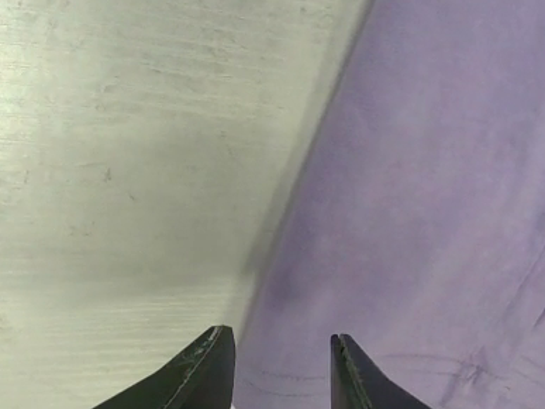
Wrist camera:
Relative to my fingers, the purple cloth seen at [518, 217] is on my right.
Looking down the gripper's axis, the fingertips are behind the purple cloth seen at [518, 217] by 6.0 cm.
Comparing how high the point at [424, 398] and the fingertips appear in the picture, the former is lower.
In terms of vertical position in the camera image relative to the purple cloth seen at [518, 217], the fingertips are further down.
